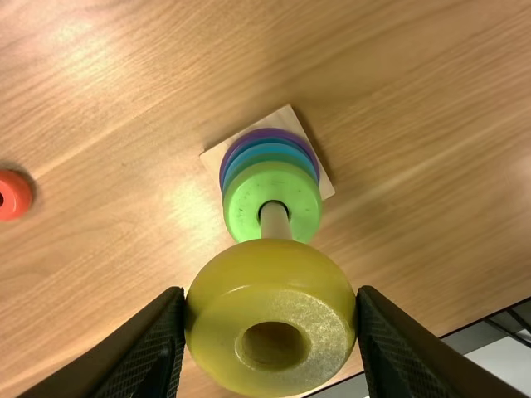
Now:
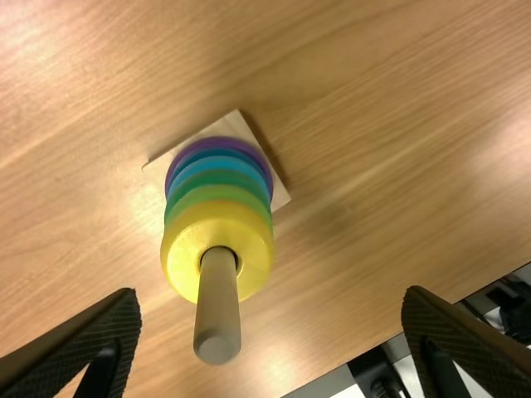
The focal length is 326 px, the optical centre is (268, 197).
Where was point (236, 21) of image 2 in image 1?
[292, 22]
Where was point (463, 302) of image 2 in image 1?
[509, 311]
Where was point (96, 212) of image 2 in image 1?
[155, 196]
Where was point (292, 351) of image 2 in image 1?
hidden
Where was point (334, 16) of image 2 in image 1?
[384, 17]
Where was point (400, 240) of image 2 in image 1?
[442, 240]
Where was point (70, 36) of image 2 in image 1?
[144, 37]
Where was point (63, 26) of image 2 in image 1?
[140, 28]
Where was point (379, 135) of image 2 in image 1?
[424, 133]
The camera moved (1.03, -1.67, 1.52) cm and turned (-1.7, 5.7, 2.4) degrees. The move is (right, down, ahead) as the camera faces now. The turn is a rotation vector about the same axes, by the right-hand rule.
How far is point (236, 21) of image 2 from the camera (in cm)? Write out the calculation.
Same point in image 1: (292, 22)
Lens distortion: small
Without the rotation = (292, 22) rotated by (1.7, -5.7, -2.4) degrees = (252, 9)
Parallax in x = 252 - 236 = 16 px
Pixels from centre = 252 - 268 = -16 px
Depth = (focal length * move right - pixels from centre * move ahead) / parallax = (326 * 1.03 - (-16) * 1.52) / 16 = (335.78 - (-24.32)) / 16 = 360.1 / 16 = 22.5 cm
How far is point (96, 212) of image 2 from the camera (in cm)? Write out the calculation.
Same point in image 1: (155, 196)
Lens distortion: small
Without the rotation = (155, 196) rotated by (1.7, -5.7, -2.4) degrees = (117, 192)
Parallax in x = 117 - 96 = 21 px
Pixels from centre = 117 - 268 = -151 px
Depth = (focal length * move right - pixels from centre * move ahead) / parallax = (326 * 1.03 - (-151) * 1.52) / 21 = (335.78 - (-229.52)) / 21 = 565.3 / 21 = 26.9 cm
